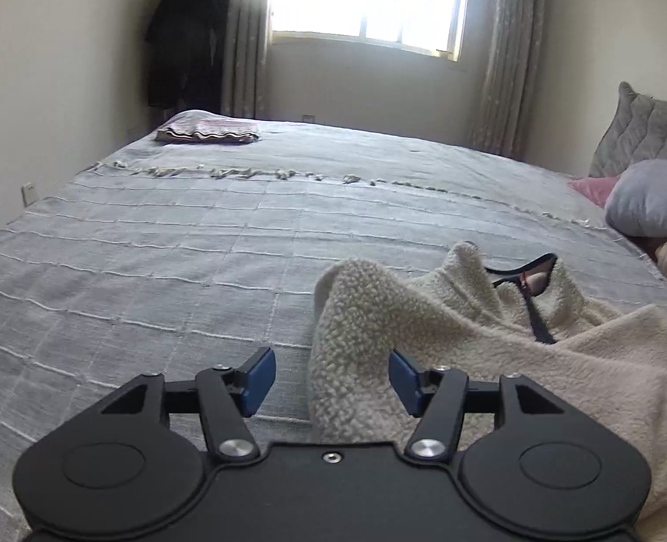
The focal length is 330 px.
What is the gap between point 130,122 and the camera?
148.5cm

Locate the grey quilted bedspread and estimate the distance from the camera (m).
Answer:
(162, 266), 0.325 m

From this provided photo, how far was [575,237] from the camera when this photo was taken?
58.7cm

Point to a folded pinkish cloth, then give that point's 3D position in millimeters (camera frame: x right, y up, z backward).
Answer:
[206,132], at (-371, 407, -840)

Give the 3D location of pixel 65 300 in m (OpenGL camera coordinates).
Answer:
(-0.278, -0.030, -0.252)

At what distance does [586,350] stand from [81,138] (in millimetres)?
1844

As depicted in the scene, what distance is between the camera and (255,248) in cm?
38.0

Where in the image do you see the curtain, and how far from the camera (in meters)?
[246, 50], 1.649 meters

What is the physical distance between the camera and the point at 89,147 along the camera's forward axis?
1.192 m

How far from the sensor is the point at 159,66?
1458mm

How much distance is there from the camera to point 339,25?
181.0 centimetres

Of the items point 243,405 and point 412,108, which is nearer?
point 243,405

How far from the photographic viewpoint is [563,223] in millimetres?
647

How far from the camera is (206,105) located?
1785 mm

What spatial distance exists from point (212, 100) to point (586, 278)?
212.5 cm

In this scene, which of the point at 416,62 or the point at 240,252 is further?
the point at 416,62

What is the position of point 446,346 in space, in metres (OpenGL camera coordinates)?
(0.083, -0.055, -0.226)

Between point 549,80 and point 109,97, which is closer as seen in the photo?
point 109,97

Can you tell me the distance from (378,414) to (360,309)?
0.226 ft

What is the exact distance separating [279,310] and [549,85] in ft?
8.269
